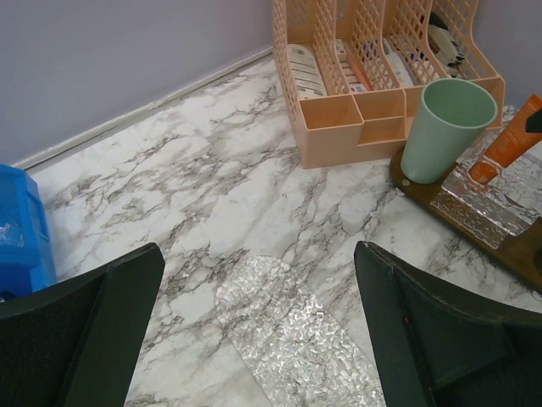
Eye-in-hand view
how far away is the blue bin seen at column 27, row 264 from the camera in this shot 383 mm
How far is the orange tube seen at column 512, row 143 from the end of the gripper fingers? 381 mm
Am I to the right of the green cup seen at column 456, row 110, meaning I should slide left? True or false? false
